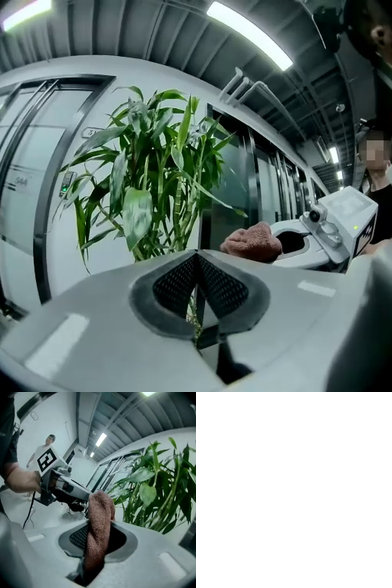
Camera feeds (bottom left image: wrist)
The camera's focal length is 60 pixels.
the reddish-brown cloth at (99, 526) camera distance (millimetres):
67
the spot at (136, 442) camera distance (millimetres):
1415
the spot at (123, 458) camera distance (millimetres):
1679
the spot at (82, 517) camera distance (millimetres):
1917
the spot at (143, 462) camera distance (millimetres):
243
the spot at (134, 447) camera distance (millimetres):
1362
